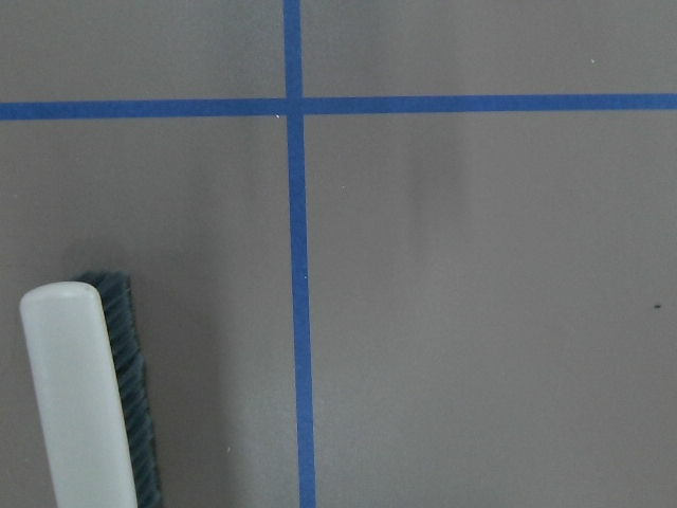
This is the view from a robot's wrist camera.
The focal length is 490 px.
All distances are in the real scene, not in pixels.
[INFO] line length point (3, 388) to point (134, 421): 83 millimetres
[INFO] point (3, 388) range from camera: 288 millimetres
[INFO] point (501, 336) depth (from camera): 308 millimetres
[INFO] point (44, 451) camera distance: 292 millimetres
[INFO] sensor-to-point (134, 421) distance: 282 millimetres
